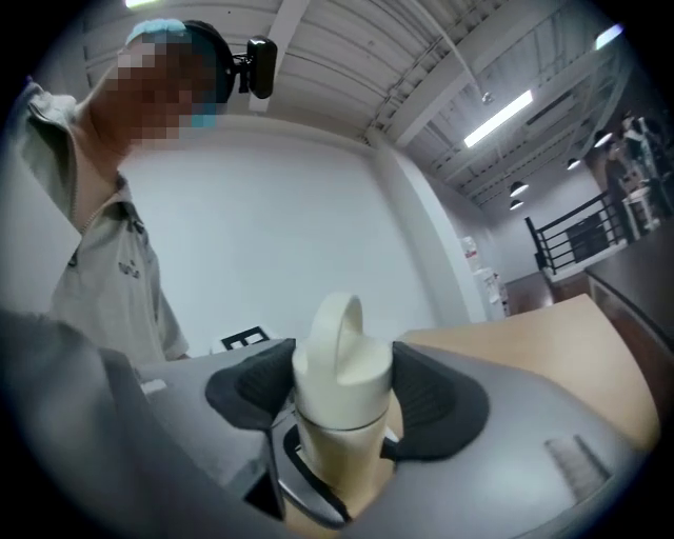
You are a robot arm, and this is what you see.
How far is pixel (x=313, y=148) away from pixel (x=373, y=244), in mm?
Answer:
I'd say 1040 millimetres.
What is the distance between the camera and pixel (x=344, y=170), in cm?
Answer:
About 133.9 centimetres from the camera.
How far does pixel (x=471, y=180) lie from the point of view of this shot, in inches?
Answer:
Approximately 135.0 inches.
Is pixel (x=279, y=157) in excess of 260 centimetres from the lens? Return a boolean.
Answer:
False
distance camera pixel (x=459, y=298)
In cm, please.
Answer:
Maybe 113.9 centimetres.
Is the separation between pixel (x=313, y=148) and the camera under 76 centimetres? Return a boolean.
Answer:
False
